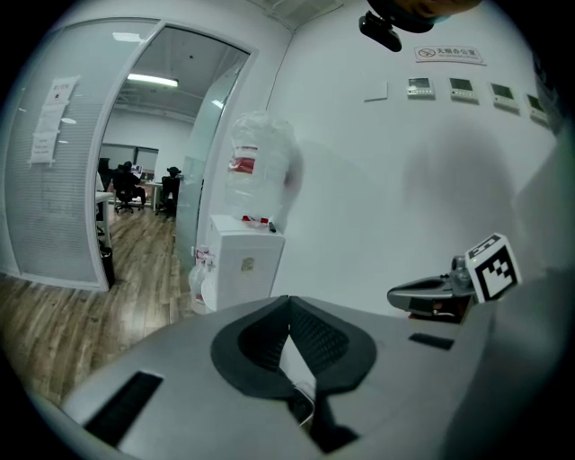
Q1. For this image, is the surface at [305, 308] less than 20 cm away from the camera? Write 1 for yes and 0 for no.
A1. 1

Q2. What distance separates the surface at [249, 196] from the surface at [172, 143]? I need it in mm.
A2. Straight line: 4292 mm.

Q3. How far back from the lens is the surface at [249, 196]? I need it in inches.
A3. Looks like 19.3 in.

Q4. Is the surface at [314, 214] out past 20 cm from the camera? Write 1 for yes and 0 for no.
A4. 1

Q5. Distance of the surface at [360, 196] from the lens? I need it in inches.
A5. 14.6 in, roughly.

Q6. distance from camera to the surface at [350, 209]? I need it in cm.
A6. Close to 39.3 cm.

